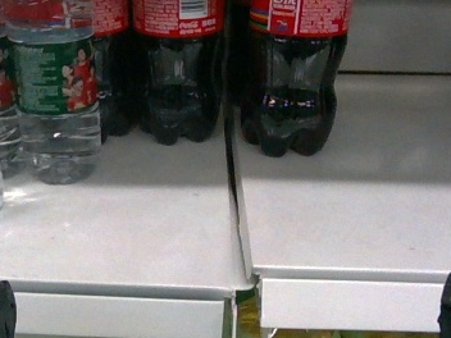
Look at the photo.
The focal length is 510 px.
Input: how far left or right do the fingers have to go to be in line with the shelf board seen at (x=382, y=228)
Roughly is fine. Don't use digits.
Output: Right thirteen centimetres
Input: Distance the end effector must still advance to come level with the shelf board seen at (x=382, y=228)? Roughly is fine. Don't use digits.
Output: Twenty-one centimetres
